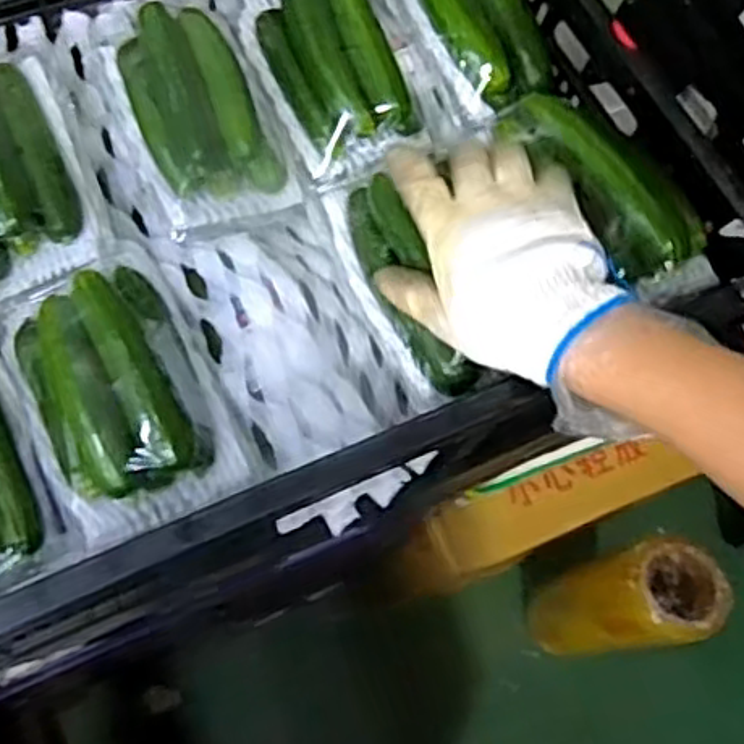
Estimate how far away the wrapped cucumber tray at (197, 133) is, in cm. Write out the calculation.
Edge pixels: (123, 1), (231, 228)
Real size ≈ 17.5 cm
Apparent size = √((231 − 123)² + (228 − 1)²) = 251 px
Focal length ≈ 900 px
Distance = focal length × real size / apparent size = 900 × 17.5 / 251 = 62.7 cm
